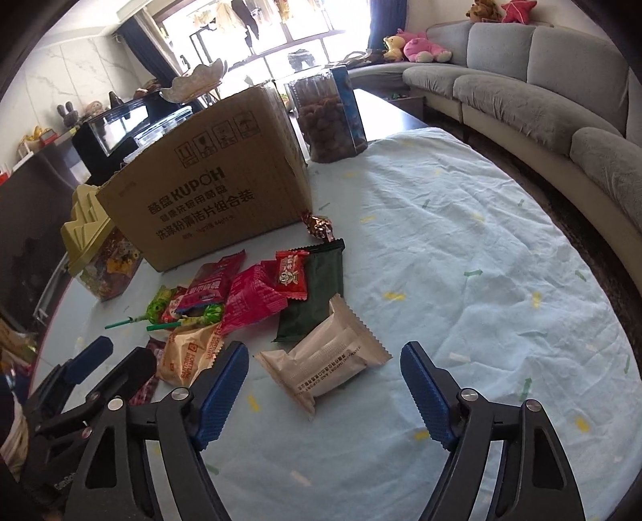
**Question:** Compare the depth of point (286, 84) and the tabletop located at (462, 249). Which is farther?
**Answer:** It would be point (286, 84).

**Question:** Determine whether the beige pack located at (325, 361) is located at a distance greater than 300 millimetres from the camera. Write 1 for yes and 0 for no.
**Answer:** 0

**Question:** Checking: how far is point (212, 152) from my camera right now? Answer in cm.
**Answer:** Approximately 18.6 centimetres.

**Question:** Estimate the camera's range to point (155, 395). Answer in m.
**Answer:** Roughly 0.169 metres from the viewpoint.

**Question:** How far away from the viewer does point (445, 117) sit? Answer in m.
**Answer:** Estimated at 1.311 metres.

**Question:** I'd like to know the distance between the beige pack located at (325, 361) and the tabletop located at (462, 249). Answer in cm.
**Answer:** Around 13.8 centimetres, point to point.

